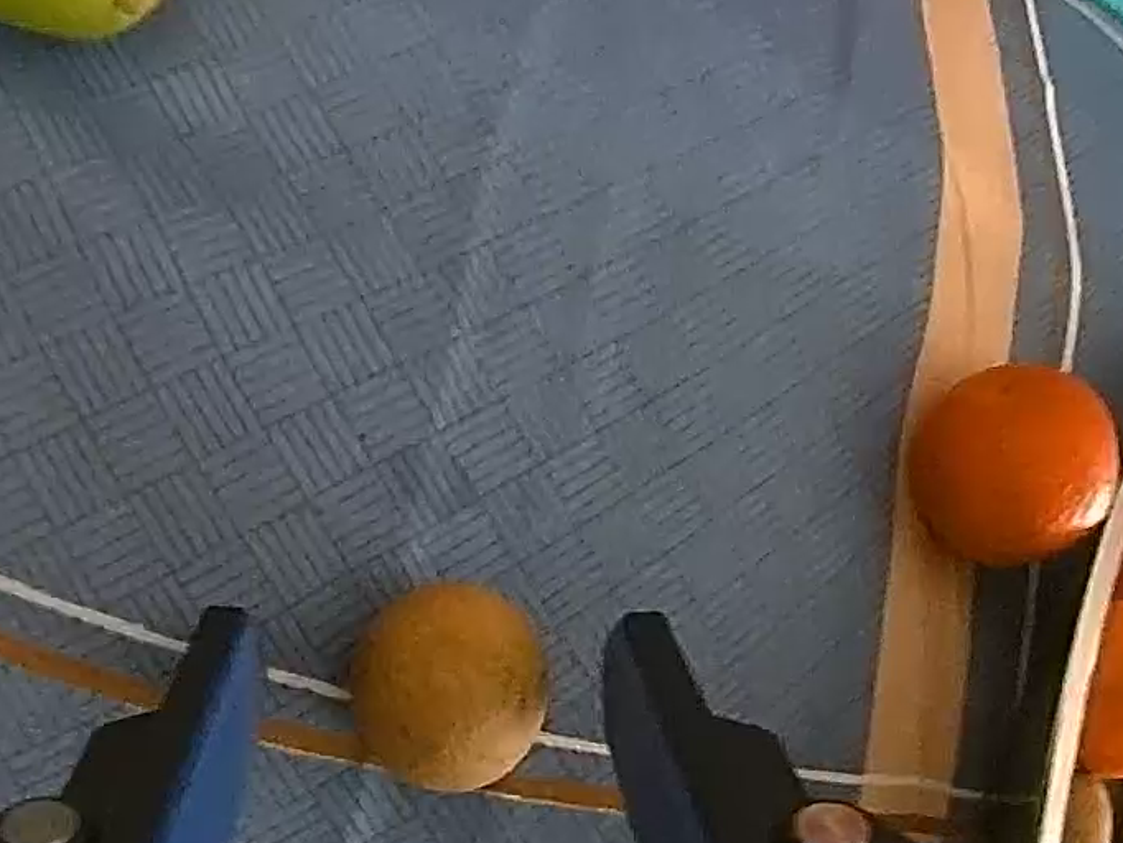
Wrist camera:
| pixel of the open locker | not in the image |
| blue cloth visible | yep |
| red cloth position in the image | can't see any red cloth |
